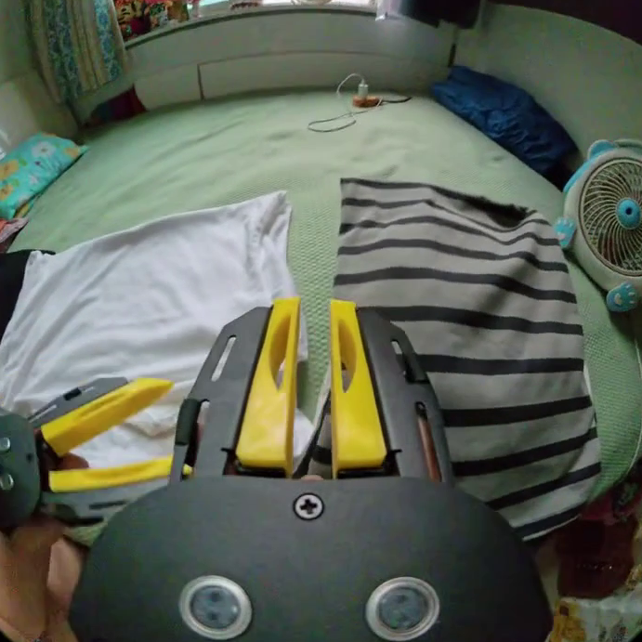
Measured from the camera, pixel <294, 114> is 29.6 in away.
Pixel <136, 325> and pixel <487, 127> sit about 49.0 in from each other.
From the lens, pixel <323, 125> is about 26.8 in away.
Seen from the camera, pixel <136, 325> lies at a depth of 12.3 in.
